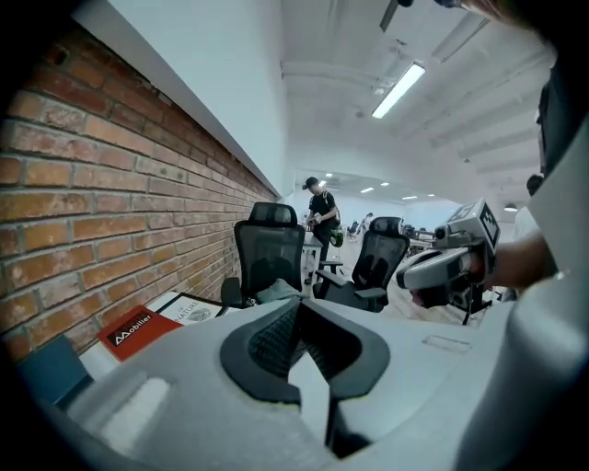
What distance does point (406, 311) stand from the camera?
4.593ft

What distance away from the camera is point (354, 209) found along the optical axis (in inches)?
168.40

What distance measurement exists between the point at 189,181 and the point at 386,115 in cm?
376.7

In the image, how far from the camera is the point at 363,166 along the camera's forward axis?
2.707 meters

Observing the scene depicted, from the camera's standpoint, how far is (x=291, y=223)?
3.391 ft

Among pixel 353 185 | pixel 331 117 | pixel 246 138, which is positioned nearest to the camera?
pixel 246 138

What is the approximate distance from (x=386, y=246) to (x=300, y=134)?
2.867 meters

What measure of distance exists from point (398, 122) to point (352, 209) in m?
2.757

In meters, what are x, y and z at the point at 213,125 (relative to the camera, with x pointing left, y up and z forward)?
(0.342, 0.445, 0.439)

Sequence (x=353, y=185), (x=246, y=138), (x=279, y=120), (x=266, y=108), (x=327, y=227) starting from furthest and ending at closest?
1. (x=353, y=185)
2. (x=327, y=227)
3. (x=279, y=120)
4. (x=266, y=108)
5. (x=246, y=138)

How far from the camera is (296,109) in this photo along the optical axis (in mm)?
2193

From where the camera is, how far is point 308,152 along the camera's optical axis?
108.30 inches

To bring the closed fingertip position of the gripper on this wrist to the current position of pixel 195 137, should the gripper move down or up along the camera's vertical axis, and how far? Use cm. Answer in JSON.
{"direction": "up", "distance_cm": 47.2}

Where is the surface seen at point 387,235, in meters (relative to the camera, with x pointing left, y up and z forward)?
(-0.787, -0.028, 1.058)

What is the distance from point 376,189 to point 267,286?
4.544 meters

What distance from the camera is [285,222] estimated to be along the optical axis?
1023mm

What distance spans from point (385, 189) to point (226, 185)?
15.451 ft

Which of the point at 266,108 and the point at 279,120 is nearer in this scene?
the point at 266,108

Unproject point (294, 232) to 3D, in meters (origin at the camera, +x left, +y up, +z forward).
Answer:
(0.012, 0.003, 1.045)

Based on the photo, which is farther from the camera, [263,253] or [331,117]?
[331,117]

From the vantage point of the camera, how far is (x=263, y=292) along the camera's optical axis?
84.9 cm

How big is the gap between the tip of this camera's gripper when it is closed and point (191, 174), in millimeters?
679

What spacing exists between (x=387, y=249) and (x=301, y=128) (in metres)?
3.000

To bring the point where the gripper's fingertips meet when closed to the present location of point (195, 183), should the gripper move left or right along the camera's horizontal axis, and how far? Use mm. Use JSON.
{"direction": "left", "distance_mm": 467}

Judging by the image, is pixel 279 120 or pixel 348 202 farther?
pixel 348 202

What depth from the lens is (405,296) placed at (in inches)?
68.94

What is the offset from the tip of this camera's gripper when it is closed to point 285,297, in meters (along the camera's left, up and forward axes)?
(0.069, -0.346, 0.694)
